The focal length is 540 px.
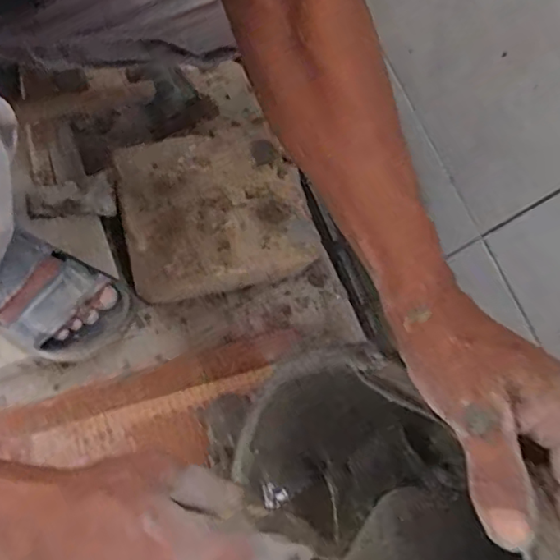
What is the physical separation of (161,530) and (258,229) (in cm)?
41.5

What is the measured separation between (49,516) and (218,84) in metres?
0.68

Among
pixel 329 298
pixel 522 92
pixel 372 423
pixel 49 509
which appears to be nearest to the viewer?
pixel 49 509

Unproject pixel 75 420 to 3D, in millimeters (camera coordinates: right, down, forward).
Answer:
(-232, 157, 589)

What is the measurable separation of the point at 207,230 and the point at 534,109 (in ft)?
1.15

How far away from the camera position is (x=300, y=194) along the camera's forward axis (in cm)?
68.2

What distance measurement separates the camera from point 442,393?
286 millimetres

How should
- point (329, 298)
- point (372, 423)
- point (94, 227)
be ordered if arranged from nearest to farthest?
point (372, 423) → point (94, 227) → point (329, 298)

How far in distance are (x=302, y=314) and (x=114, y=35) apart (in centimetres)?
40.5

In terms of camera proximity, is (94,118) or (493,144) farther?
(94,118)

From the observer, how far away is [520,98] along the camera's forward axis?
0.56 m

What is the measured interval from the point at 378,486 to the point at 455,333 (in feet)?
0.78

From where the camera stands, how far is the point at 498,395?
10.75 inches

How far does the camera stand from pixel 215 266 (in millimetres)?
635

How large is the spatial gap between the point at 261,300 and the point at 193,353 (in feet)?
0.38

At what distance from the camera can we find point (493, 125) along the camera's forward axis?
1.976ft

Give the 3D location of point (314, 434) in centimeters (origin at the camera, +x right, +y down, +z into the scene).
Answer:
(2.4, 13.1, 49.7)

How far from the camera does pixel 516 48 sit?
0.54 metres

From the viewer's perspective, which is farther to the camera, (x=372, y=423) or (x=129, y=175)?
(x=129, y=175)

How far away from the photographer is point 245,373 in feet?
2.08

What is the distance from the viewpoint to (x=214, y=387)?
2.041 feet

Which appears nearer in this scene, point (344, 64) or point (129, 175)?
point (344, 64)

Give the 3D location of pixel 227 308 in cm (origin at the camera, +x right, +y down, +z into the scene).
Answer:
(-7.3, 3.3, 69.2)
